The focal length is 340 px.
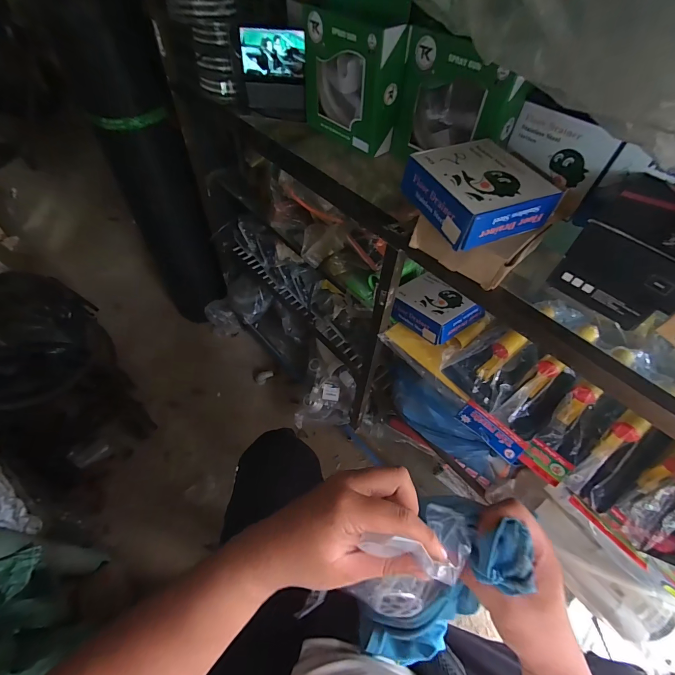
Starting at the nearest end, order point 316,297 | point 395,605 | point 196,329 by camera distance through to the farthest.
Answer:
point 395,605 < point 316,297 < point 196,329

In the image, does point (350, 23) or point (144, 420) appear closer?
point (350, 23)

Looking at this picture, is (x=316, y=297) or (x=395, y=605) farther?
(x=316, y=297)

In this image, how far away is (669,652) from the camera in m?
0.587

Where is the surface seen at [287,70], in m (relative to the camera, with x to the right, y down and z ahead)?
(-0.101, -0.538, 0.683)

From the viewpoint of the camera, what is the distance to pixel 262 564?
0.268 metres

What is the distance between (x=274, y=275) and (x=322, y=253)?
38.5 cm

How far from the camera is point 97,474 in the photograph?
1159 mm

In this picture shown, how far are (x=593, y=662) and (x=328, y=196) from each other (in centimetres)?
83.1

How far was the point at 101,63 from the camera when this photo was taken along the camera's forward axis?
0.865 metres

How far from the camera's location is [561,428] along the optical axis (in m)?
0.543

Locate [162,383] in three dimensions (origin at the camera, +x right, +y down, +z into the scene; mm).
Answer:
(-672, 179, 1305)

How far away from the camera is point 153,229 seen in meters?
1.204

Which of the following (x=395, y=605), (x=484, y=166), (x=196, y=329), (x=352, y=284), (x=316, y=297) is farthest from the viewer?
(x=196, y=329)

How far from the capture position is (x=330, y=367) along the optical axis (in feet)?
3.392

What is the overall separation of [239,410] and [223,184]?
79.5 cm

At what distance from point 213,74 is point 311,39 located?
30.1 cm

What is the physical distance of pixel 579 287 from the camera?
411 mm

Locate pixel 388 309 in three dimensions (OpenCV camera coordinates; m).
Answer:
(0.093, -0.051, 0.617)

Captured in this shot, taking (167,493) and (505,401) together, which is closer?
(505,401)

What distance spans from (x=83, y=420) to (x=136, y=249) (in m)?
0.859

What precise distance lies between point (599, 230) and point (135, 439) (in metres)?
1.438

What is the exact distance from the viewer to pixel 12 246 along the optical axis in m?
1.672
